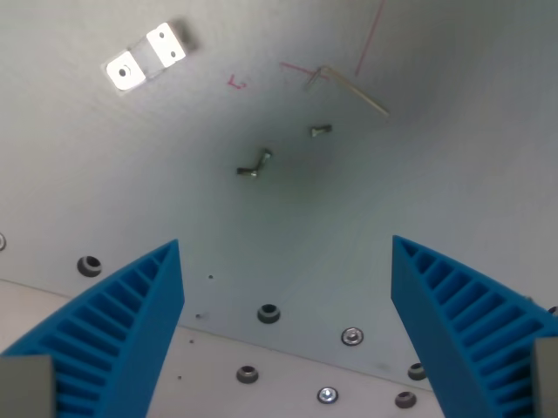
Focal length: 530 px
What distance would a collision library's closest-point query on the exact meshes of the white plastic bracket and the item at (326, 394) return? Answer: Approximately 27.7 centimeters
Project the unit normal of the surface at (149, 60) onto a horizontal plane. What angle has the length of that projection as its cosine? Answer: Approximately 68°
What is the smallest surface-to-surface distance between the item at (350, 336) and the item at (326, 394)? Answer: Approximately 4.2 centimeters
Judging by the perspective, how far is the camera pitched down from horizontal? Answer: Approximately 69°
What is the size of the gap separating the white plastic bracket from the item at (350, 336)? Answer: Approximately 23.7 centimeters
